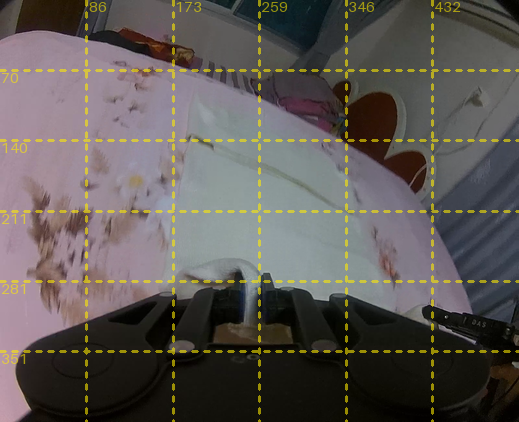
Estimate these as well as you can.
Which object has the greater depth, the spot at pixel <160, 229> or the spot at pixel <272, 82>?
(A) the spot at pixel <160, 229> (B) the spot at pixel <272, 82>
(B) the spot at pixel <272, 82>
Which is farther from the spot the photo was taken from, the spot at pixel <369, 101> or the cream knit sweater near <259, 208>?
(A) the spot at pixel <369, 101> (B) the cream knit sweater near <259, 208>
(A) the spot at pixel <369, 101>
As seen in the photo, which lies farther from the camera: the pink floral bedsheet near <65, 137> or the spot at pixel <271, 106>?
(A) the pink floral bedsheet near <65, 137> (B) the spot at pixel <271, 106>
(B) the spot at pixel <271, 106>
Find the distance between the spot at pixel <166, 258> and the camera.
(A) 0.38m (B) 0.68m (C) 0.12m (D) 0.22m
(D) 0.22m
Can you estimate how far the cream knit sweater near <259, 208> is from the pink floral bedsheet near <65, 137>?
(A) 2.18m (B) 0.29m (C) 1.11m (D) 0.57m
(B) 0.29m
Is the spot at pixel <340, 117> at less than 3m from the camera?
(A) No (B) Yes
(B) Yes
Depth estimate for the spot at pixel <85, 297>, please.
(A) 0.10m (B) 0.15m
(B) 0.15m
